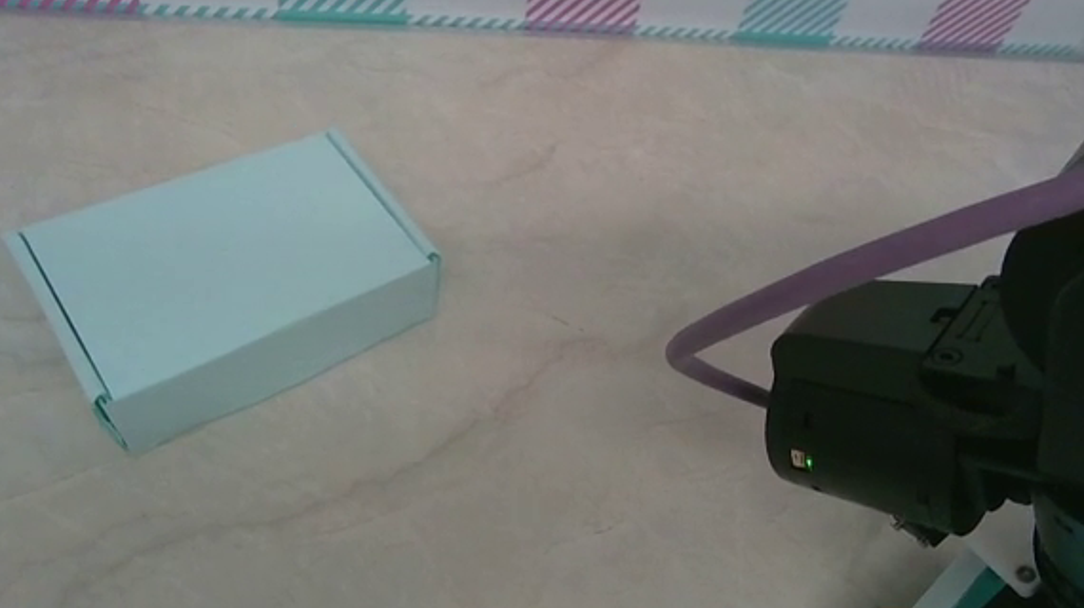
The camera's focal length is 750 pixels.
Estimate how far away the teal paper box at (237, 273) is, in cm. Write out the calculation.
Real size: about 15.1 cm
Opposite edges: (63, 348), (397, 205)
Size in the image = sqrt((397 - 63)^2 + (348 - 205)^2) = 363 px
Distance = focal length * real size / size in the image = 750 * 15.1 / 363 = 31.2 cm
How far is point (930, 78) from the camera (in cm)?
59.1
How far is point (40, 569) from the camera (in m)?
0.278
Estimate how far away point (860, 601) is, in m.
0.328
